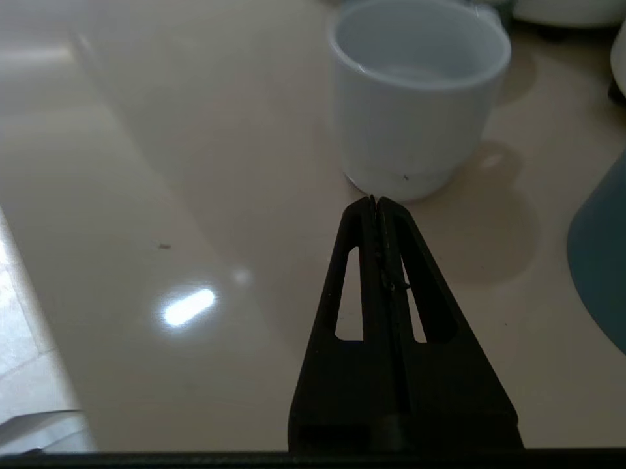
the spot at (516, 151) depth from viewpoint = 24.6 cm
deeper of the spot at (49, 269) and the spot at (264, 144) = the spot at (264, 144)
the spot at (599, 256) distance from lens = 16.7 cm
